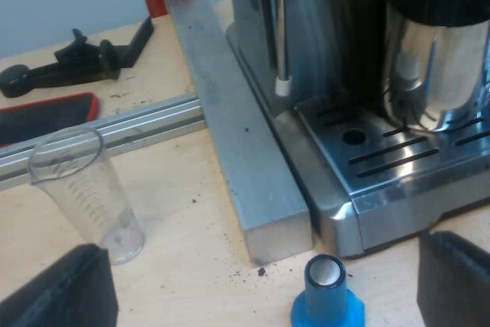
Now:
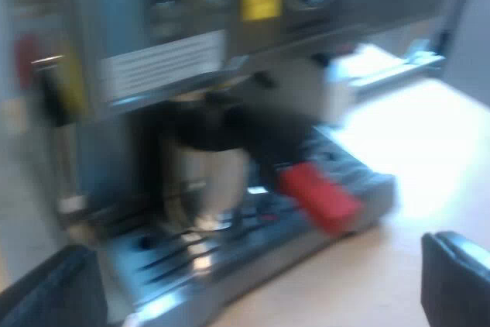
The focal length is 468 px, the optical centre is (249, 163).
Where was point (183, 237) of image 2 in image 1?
[397, 135]
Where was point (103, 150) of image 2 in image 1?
[319, 31]
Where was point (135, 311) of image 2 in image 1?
[344, 201]
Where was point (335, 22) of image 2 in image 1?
out of view
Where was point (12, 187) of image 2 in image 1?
[225, 75]
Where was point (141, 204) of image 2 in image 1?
[351, 98]
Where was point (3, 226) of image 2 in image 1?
[217, 109]
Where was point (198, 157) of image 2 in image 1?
[432, 36]
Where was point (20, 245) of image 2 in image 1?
[231, 127]
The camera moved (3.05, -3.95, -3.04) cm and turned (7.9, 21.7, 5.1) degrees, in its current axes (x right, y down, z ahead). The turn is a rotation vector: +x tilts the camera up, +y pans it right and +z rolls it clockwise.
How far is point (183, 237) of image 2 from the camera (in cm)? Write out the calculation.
In image 1: (397, 135)
Lens distortion: small
With the camera's turn undone = (397, 135) rotated by (-7.9, -21.7, -5.1) degrees = (215, 195)
Disparity in y = 195 - 237 = -42 px
Pixels from centre = 195 - 163 = 32 px
Depth = (focal length * move down - pixels from centre * move ahead) / disparity = (468 * (-3.95) - 32 * (-3.04)) / (-42) = (-1848.6 - (-97.28)) / (-42) = -1751.32 / (-42) = 41.7 cm
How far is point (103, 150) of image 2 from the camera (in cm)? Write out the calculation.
In image 1: (319, 31)
Lens distortion: small
With the camera's turn undone = (319, 31) rotated by (-7.9, -21.7, -5.1) degrees = (131, 100)
Disparity in y = 100 - 150 = -50 px
Pixels from centre = 100 - 163 = -63 px
Depth = (focal length * move down - pixels from centre * move ahead) / disparity = (468 * (-3.95) - (-63) * (-3.04)) / (-50) = (-1848.6 - 191.52) / (-50) = -2040.12 / (-50) = 40.8 cm
